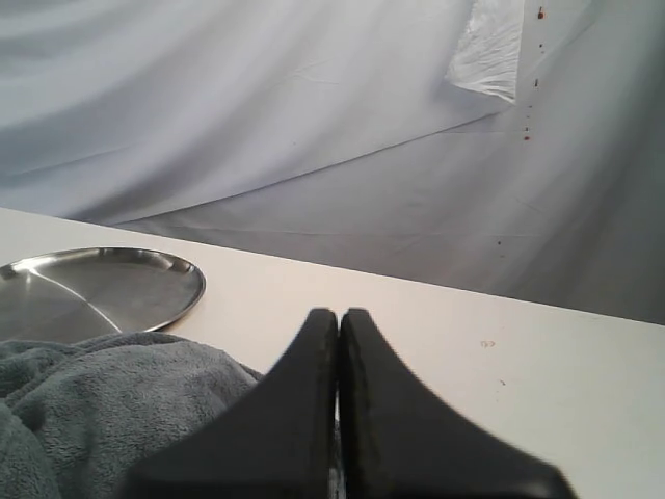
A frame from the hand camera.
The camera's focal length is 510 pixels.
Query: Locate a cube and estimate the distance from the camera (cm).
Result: No cube in view, so I can't say.
Query: How much distance separates the camera from the plate at (100, 286)? [cm]
Result: 62.6 centimetres.
